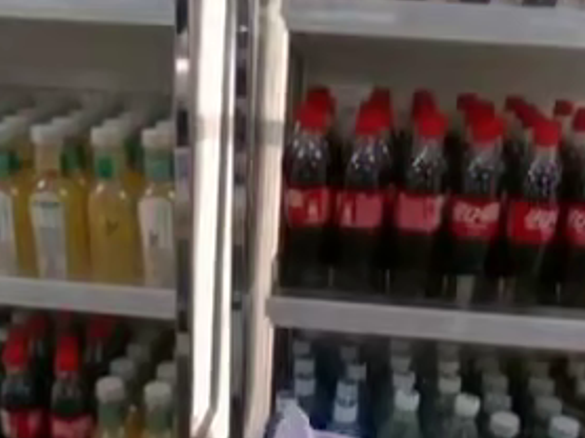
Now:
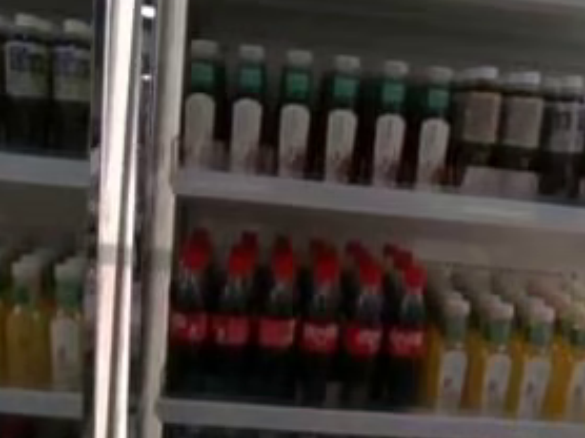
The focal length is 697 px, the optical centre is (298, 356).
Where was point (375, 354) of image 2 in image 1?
[548, 242]
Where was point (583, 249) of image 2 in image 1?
out of view
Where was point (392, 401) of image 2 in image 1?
[566, 302]
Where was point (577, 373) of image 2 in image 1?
out of view
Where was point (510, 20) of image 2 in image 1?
out of view
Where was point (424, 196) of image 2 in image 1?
out of view
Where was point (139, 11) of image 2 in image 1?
out of view
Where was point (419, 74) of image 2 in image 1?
out of view
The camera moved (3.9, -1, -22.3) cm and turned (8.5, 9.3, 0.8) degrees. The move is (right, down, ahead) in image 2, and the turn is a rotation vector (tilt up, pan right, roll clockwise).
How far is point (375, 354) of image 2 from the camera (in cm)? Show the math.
In image 1: (548, 242)
Lens distortion: small
With the camera's turn undone = (548, 242) rotated by (-8.5, -9.3, -0.8) degrees = (423, 347)
Shift in x = 423 - 375 = 48 px
Pixels from centre = 423 - 298 = 125 px
Depth = (focal length * move right - pixels from centre * move ahead) / shift = (697 * 3.9 - 125 * (-22.3)) / 48 = (2718.3 - (-2787.5)) / 48 = 5505.8 / 48 = 114.7 cm
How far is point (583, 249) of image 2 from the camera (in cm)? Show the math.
In image 1: out of view, so can't triangulate
Depth: about 148.7 cm
